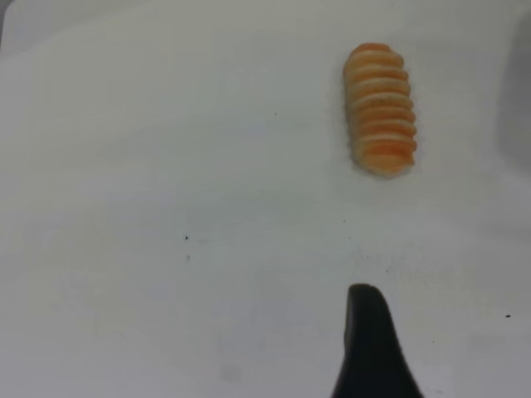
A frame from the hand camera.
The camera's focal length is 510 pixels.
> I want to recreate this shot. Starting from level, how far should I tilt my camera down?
65°
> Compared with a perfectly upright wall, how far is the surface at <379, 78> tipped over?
84°
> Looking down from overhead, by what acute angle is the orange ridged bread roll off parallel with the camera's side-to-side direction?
89°
